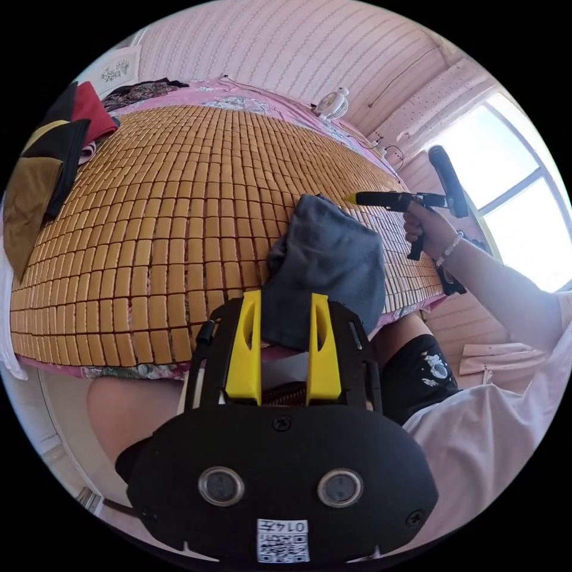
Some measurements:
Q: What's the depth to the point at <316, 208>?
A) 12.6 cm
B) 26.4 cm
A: B)
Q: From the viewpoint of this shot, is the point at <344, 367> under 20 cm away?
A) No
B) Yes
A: B)
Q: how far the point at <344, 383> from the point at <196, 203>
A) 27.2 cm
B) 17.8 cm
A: A)
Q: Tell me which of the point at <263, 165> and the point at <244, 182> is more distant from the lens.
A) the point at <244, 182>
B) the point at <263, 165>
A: B)
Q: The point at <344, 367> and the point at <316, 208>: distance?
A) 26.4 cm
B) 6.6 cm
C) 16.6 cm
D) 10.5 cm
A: A)
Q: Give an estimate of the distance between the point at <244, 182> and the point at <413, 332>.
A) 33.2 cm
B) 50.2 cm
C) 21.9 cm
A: B)
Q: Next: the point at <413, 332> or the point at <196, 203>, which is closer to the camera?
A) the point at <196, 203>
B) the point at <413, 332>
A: A)
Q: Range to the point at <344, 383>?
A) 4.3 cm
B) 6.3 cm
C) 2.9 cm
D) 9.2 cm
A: B)
